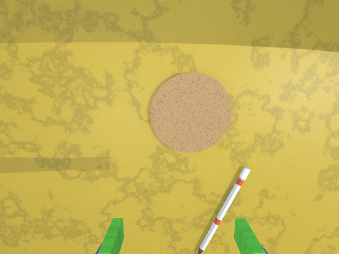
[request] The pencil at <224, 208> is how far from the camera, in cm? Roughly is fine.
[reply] Around 25cm.
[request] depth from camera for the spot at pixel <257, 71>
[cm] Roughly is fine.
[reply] Around 21cm.
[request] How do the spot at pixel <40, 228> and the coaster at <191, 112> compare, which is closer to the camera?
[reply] The coaster at <191, 112>.
